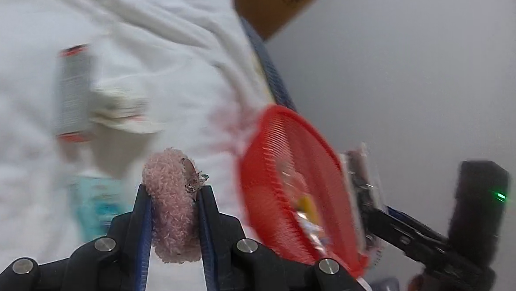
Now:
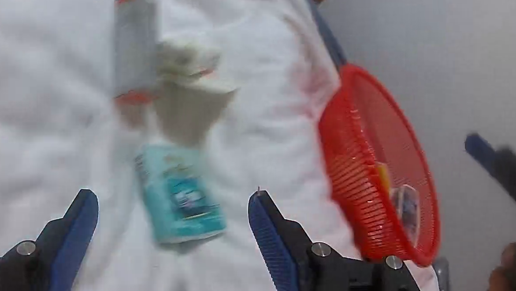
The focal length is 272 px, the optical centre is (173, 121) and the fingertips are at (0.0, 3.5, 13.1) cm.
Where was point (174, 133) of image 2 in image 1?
[103, 167]
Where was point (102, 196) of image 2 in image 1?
[43, 213]
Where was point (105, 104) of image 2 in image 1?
[48, 142]
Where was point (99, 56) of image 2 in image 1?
[46, 103]
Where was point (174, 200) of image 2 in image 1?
[99, 220]
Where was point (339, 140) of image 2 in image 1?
[255, 173]
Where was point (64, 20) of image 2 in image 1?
[20, 69]
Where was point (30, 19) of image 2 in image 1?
out of view
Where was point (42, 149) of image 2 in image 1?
[0, 175]
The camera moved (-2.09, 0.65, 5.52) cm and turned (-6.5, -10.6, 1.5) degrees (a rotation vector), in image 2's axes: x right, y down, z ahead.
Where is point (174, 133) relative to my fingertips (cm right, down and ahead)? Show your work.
Same point in image 1: (103, 167)
Lens distortion: too large to triangulate
Depth ≈ 23.4 cm
Right of the camera = (x - centre x) * depth / focal length = (174 - 173) * 23.4 / 272 = 0.1 cm
Down from the camera = (y - centre y) * depth / focal length = (133 - 121) * 23.4 / 272 = 1.0 cm
From the fingertips = (right, down, depth) - fingertips = (0.1, 1.0, 23.4) - (0.0, 3.5, 13.1) = (0.1, -2.5, 10.3) cm
Is that point where the fingertips would close? no
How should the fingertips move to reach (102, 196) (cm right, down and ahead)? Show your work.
Same point in image 1: (43, 213)
Lens distortion: too large to triangulate
Depth ≈ 15.6 cm
Right of the camera ≈ -4.3 cm
Down from the camera ≈ 4.5 cm
From the fingertips = (right, down, depth) - fingertips = (-4.3, 4.5, 15.6) - (0.0, 3.5, 13.1) = (-4.3, 1.0, 2.5) cm
Is that point where the fingertips would close? no
